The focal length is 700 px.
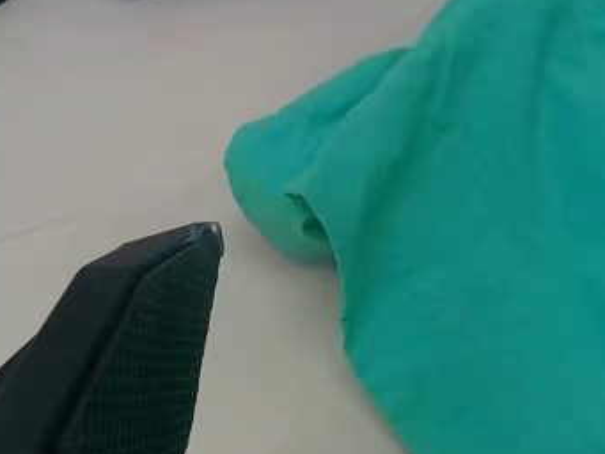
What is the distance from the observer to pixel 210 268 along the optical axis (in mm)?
105

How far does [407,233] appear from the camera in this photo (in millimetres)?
183

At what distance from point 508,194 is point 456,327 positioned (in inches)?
1.78

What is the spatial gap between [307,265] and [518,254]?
0.225 ft

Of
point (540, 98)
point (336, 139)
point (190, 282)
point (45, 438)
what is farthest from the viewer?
point (540, 98)

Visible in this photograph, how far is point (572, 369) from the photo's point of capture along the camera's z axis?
0.164 m

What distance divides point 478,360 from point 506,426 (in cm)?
1.8

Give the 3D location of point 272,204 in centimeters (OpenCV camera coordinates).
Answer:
(-0.8, -0.6, 20.1)

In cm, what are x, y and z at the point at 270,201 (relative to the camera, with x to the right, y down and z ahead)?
(-0.9, -0.7, 20.2)

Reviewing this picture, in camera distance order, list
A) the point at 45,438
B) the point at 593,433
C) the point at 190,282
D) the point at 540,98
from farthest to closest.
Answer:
the point at 540,98 > the point at 593,433 > the point at 190,282 > the point at 45,438

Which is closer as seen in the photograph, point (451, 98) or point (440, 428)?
point (440, 428)

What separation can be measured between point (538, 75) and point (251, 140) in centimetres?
9.1

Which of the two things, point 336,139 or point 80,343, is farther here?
point 336,139

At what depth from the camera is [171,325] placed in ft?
0.288

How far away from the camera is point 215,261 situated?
0.354 feet

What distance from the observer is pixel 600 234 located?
0.624ft

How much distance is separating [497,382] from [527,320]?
0.067ft

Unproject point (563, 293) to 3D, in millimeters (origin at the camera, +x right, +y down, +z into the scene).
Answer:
(69, 18, 180)

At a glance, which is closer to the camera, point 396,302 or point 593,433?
point 593,433

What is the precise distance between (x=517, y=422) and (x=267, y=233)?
0.092 m

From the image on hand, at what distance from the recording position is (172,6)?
0.430m

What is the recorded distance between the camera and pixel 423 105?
7.37 inches

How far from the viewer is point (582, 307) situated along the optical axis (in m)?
0.177
